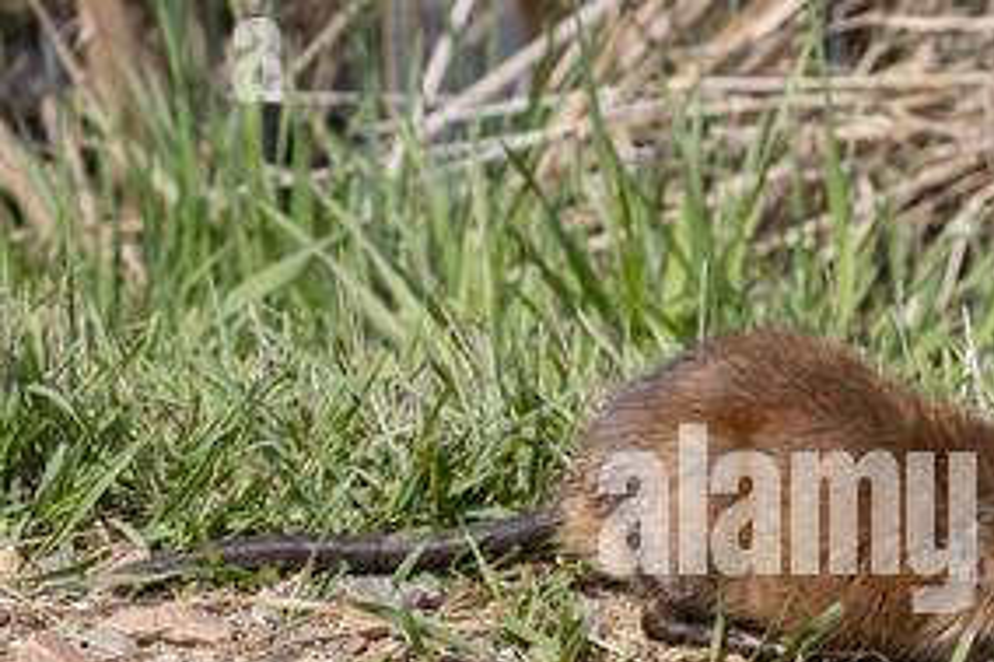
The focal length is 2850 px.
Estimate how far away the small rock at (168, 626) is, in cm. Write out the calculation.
Edge pixels: (106, 619), (231, 629)
Physical span ≈ 17.4 cm
Apparent span = √((231 − 106)² + (629 − 619)²) = 125 px
Distance from the camera = focal length × physical span ÷ apparent span = 2850 × 17.4 ÷ 125 = 396.7 cm
